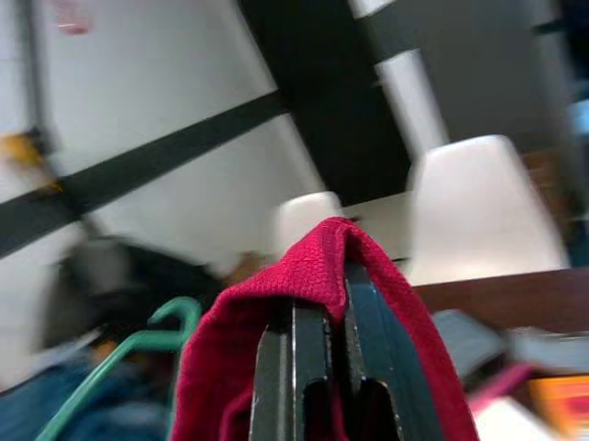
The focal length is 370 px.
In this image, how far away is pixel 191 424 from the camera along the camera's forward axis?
3.64 inches

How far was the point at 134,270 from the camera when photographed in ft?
2.866

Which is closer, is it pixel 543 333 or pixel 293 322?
pixel 293 322

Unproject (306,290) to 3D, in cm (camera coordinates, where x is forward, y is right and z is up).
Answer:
(7.7, 0.2, -1.5)

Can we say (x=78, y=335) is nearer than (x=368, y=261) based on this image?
No

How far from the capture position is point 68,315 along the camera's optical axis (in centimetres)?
83.7

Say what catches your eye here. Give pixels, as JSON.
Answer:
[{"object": "teal hook", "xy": [189, 313]}]

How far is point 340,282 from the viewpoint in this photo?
0.081 m

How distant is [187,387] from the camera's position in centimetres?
9.0

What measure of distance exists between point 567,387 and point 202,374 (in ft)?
1.411

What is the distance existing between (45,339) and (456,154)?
1.140 m

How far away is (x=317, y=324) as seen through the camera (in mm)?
73

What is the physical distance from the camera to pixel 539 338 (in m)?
0.448

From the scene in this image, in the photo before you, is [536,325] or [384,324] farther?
[536,325]

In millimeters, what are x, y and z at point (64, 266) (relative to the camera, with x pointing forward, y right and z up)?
(834, -512, -111)

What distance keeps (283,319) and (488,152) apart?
108.8cm

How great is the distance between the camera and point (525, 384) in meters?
0.397
